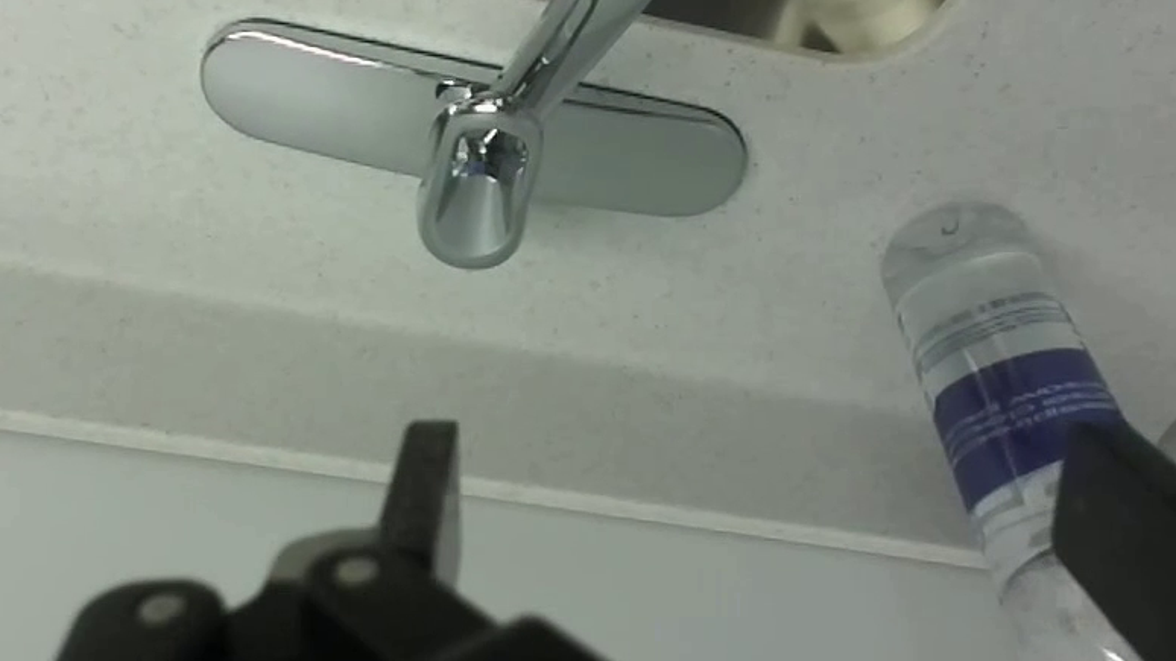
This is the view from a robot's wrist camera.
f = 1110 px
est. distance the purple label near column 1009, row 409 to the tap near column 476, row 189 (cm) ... 24.9
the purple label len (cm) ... 7.1
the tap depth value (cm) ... 42.7
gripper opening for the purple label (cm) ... 5.0
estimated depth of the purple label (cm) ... 48.0
